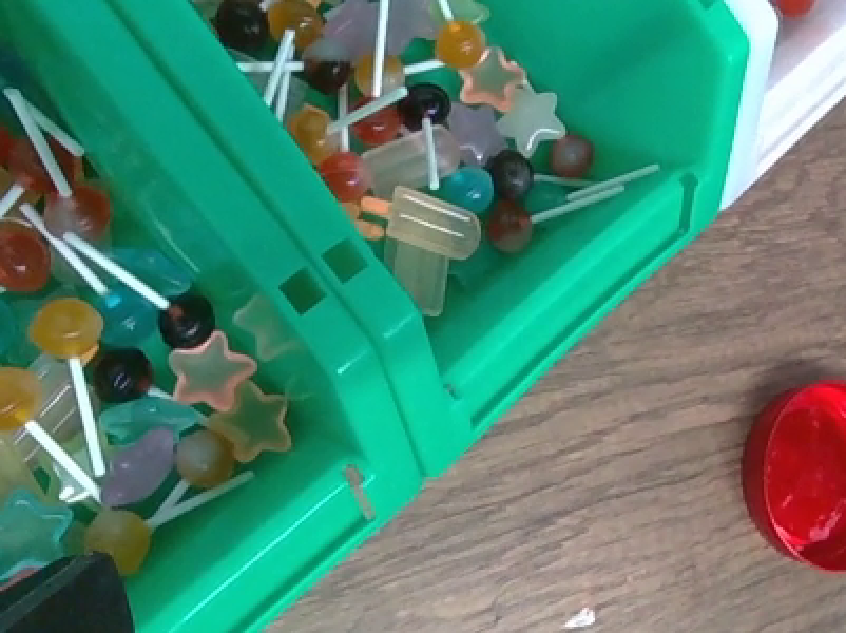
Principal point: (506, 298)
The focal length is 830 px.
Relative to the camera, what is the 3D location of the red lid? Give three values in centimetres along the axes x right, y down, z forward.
(11.4, 6.0, 29.6)
